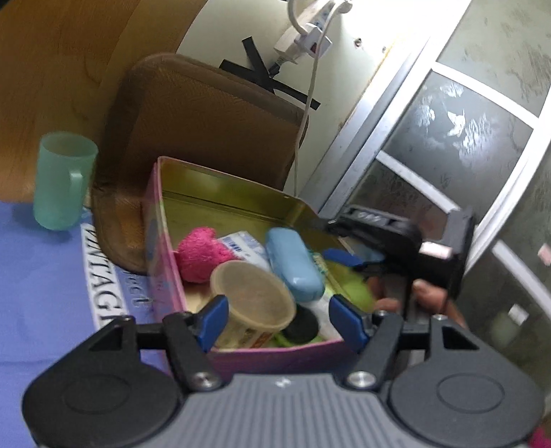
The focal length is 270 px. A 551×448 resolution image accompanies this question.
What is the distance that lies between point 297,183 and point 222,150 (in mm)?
247

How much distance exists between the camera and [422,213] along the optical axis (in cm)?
47.9

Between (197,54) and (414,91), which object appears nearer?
(197,54)

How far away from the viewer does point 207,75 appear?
1.072ft

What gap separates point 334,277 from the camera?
0.43m

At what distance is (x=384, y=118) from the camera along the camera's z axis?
1.763ft

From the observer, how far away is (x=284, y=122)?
1.448 ft

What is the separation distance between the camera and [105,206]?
31.0cm

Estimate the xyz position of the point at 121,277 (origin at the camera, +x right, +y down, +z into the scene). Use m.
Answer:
(-0.157, 0.052, 0.233)

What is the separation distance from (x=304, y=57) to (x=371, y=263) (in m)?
0.37

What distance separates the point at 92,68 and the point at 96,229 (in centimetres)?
21.2

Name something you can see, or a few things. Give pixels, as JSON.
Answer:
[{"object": "blue cloth", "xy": [34, 289]}]

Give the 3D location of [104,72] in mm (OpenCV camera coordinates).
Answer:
(-226, -202, 253)

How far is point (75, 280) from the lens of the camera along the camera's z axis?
196 mm

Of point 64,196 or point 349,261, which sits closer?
point 64,196

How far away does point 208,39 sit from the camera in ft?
1.00

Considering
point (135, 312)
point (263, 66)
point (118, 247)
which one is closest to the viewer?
point (135, 312)

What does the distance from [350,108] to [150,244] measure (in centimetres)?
50.4
